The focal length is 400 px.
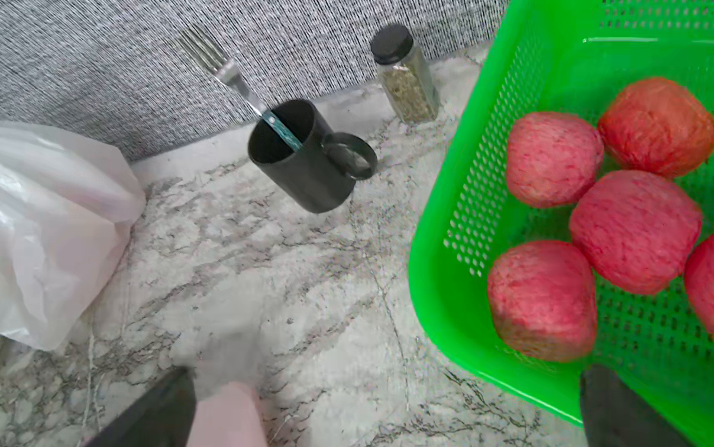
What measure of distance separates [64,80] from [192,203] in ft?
0.885

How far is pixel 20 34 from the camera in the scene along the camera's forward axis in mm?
549

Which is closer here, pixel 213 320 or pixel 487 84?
pixel 487 84

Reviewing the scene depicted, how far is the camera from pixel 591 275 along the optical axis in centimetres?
26.1

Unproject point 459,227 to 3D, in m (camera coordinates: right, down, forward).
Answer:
(0.079, 0.001, 0.300)

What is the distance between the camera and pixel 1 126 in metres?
0.487

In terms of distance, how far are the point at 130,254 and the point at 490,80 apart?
536 mm

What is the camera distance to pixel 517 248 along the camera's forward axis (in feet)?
0.913

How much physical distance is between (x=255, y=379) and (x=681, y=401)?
1.142 ft

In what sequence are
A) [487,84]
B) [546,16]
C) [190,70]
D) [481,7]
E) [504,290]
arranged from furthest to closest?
[190,70] > [481,7] > [546,16] > [487,84] > [504,290]

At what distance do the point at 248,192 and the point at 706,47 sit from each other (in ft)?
1.748

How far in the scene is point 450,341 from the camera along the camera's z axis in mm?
250

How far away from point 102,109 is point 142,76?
11.2 cm

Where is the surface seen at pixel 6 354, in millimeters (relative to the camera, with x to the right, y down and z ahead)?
(-482, 163, 619)

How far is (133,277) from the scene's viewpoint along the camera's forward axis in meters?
0.572

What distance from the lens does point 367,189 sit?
1.486ft

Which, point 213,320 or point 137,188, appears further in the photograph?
point 137,188

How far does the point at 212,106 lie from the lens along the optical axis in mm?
625

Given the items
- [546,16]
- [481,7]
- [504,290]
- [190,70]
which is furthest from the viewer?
[190,70]

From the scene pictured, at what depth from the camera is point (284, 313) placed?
1.433 feet

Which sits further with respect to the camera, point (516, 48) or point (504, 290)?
point (516, 48)

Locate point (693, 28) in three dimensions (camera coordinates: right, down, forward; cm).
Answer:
(32.1, -17.2, 33.3)

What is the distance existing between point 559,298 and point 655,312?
100mm
